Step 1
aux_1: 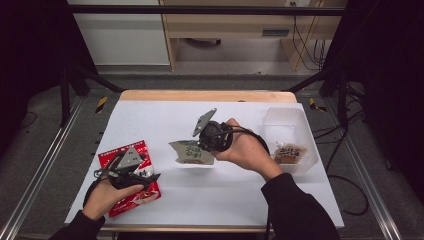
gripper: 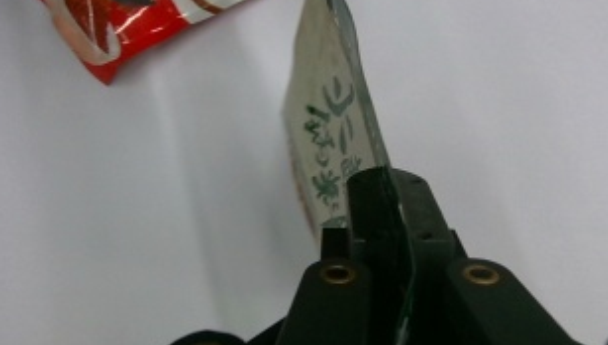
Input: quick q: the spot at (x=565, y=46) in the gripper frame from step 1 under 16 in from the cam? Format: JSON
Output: {"estimate": true}
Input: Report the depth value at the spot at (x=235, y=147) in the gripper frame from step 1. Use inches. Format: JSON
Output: {"estimate_in": 10.3}
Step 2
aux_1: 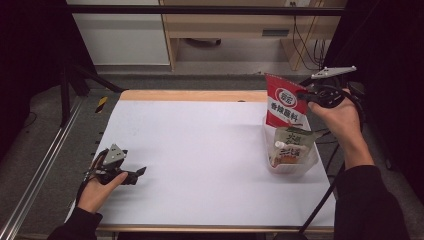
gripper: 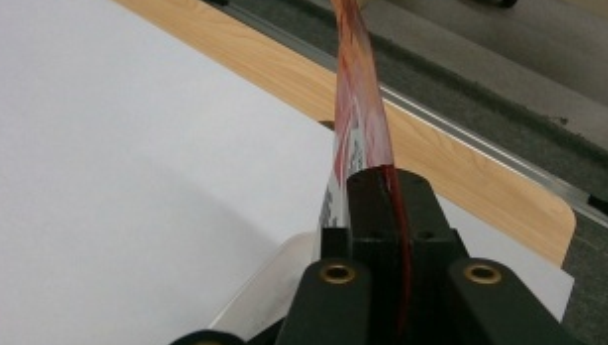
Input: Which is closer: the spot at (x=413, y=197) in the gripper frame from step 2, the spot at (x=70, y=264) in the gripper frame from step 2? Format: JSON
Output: {"estimate": "spot at (x=413, y=197) in the gripper frame from step 2"}
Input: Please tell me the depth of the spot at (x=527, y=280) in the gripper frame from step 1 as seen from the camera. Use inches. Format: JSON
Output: {"estimate_in": 10.1}
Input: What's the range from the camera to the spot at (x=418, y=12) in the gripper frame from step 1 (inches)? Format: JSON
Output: {"estimate_in": 11.9}
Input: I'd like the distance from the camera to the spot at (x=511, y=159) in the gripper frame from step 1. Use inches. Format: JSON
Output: {"estimate_in": 11.0}
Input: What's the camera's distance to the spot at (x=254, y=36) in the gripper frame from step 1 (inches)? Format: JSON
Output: {"estimate_in": 11.1}
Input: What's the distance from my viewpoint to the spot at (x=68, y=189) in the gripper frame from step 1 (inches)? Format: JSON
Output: {"estimate_in": 9.7}
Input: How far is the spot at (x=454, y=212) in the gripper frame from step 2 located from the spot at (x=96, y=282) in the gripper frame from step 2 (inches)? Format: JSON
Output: {"estimate_in": 11.4}
